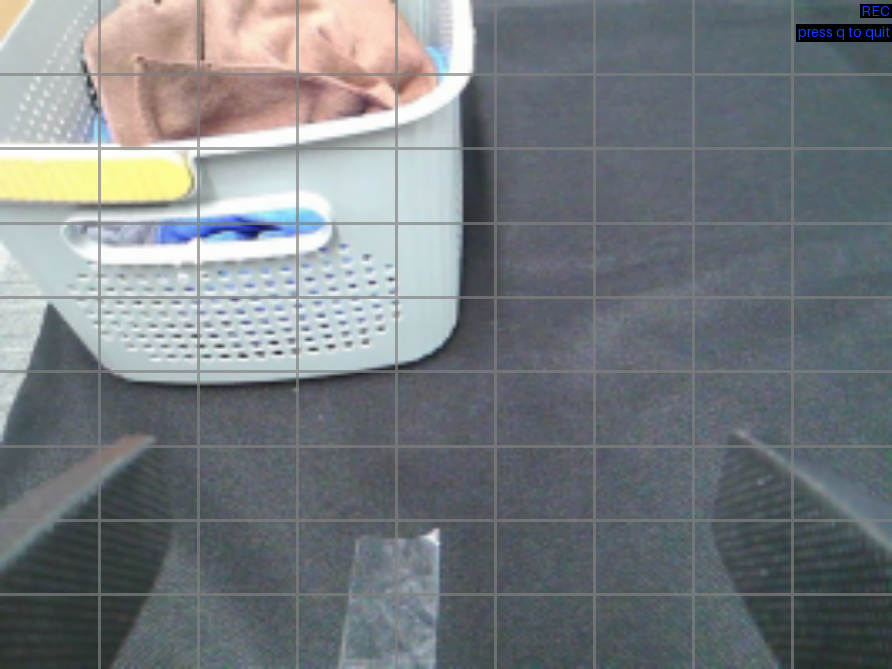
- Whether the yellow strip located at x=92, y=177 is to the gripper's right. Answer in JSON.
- {"answer": false}
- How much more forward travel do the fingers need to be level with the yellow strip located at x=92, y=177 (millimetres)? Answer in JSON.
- {"answer_mm": 183}
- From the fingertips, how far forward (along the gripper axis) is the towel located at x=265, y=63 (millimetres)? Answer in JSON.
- {"answer_mm": 404}
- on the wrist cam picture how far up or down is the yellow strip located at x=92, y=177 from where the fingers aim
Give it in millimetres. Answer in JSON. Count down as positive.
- {"down_mm": -20}
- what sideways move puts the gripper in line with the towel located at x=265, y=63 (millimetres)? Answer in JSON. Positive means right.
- {"right_mm": -117}
